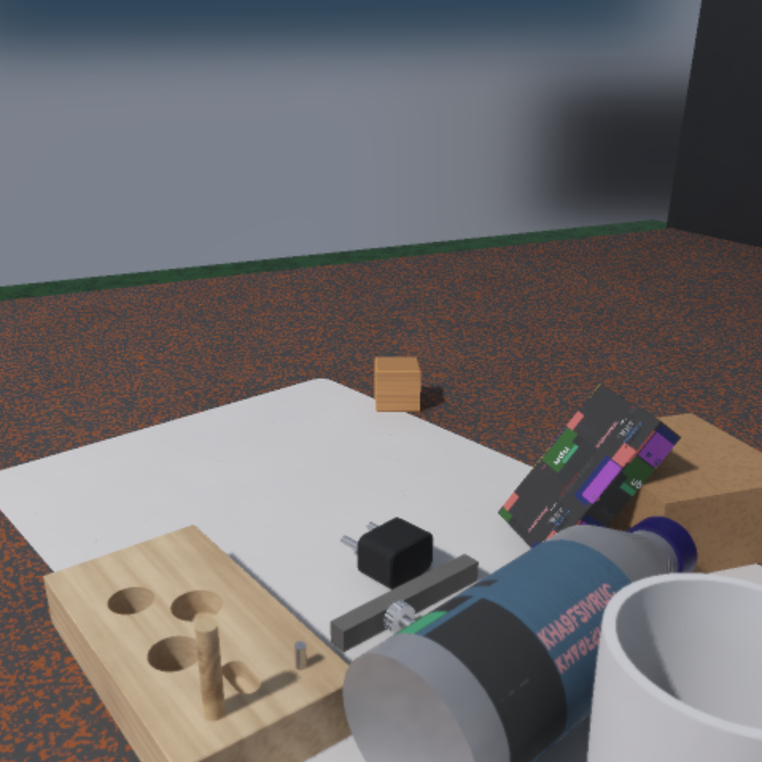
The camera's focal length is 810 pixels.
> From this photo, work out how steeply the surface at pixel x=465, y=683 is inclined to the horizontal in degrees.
About 28°
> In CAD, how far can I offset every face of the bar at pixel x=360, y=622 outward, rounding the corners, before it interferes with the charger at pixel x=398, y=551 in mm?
About 9 mm
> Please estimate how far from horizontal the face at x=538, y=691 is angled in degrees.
About 57°
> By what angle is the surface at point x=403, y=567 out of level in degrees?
About 90°
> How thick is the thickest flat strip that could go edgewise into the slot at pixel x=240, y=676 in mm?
About 10 mm
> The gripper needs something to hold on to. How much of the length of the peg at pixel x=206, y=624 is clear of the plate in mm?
About 38 mm
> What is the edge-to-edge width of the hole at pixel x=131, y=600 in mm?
About 19 mm
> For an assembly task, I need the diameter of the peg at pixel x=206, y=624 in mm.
About 8 mm
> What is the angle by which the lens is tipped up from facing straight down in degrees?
About 69°
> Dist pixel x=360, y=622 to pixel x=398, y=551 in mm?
About 45 mm
